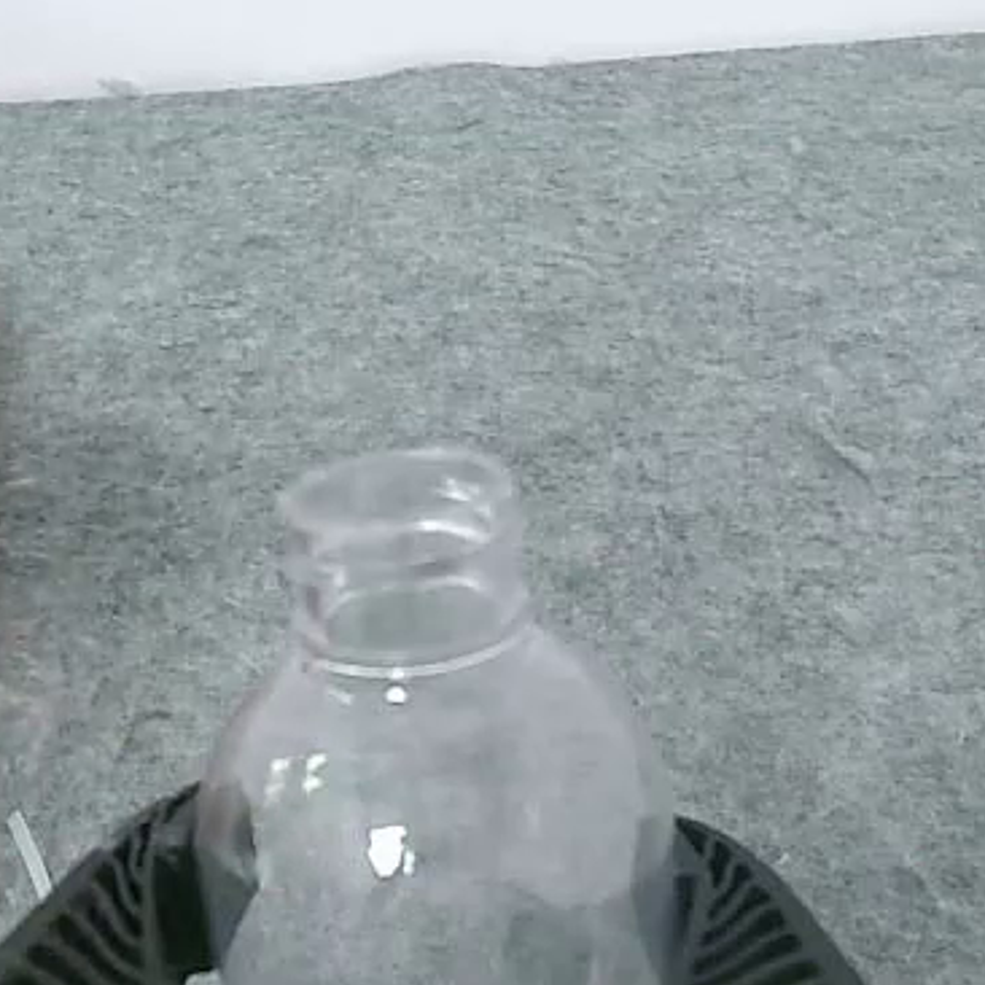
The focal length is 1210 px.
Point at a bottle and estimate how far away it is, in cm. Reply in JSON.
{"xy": [440, 827], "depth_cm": 10.8}
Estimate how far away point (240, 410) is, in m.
0.345
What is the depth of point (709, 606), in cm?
29.8
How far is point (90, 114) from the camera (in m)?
0.457
